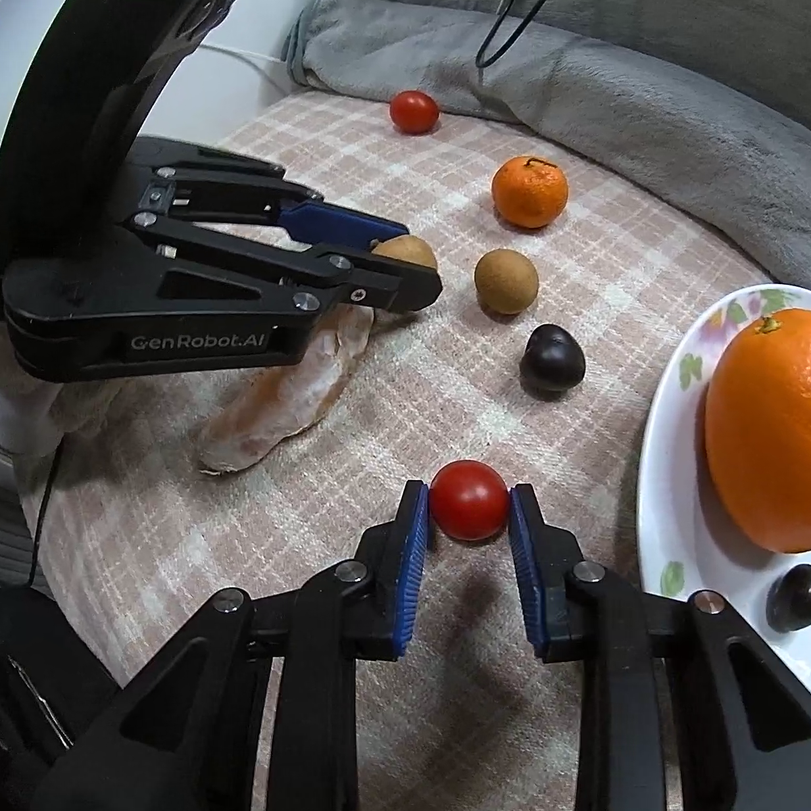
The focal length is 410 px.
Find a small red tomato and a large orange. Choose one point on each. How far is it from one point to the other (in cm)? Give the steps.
Small red tomato: pixel (467, 508), depth ~ 11.4 cm
Large orange: pixel (797, 429), depth ~ 7.4 cm
Offset in the image plane ~ 8.4 cm
Depth offset = 11.4 - 7.4 = 4.0 cm
Straight-line distance = sqrt(offset in the image plane**2 + depth offset**2) = sqrt(8.4**2 + 4.0**2) = 9.3 cm
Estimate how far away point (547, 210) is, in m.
0.169
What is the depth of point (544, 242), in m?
0.181
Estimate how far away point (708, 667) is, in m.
0.048
